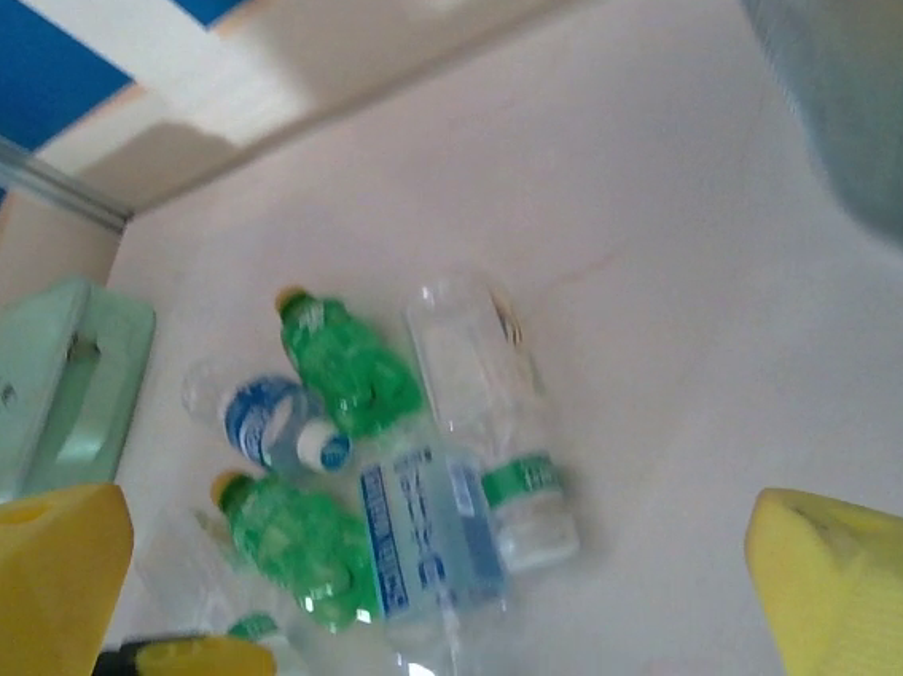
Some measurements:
Q: Gripper's leading side when heading for the green bottle @ (340, 357), camera view: right or left?
A: Left.
Q: Is the green bottle @ (340, 357) in the direction the gripper goes when it moves left in the camera image?
A: Yes.
